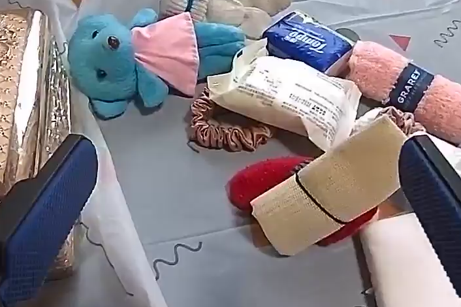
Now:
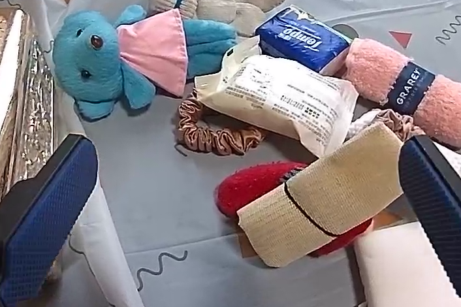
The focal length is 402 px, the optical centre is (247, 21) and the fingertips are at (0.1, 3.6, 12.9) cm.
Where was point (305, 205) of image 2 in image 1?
[315, 194]
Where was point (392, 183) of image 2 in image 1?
[394, 178]
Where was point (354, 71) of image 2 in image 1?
[357, 72]
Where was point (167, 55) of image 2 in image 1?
[179, 56]
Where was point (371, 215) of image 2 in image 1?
[377, 203]
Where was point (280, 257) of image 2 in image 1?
[291, 245]
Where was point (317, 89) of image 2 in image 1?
[323, 88]
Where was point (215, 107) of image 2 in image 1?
[226, 105]
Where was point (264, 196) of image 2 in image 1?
[276, 187]
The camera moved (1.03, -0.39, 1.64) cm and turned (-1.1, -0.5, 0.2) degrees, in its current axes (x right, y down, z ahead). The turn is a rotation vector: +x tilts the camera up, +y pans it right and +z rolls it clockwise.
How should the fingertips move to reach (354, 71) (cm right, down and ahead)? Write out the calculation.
In image 1: (357, 72)
Lens distortion: small
With the camera's turn undone = (357, 72) rotated by (1.1, 0.5, -0.2) degrees = (361, 64)
Disparity in x = 361 - 354 = 7 px, too small to triangulate
Depth ≈ 31.9 cm
Right of the camera ≈ 8.8 cm
Down from the camera ≈ 4.1 cm
From the fingertips = (right, down, depth) - fingertips = (8.8, 4.1, 31.9) - (0.1, 3.6, 12.9) = (8.7, 0.5, 19.0) cm
If I closed now, would that point be between the fingertips? no
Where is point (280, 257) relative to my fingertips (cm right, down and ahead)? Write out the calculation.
In image 1: (291, 245)
Lens distortion: too large to triangulate
Depth ≈ 20.4 cm
Right of the camera ≈ 1.9 cm
Down from the camera ≈ 13.7 cm
From the fingertips = (right, down, depth) - fingertips = (1.9, 13.7, 20.4) - (0.1, 3.6, 12.9) = (1.8, 10.1, 7.5) cm
If I closed now, would that point be between the fingertips? no
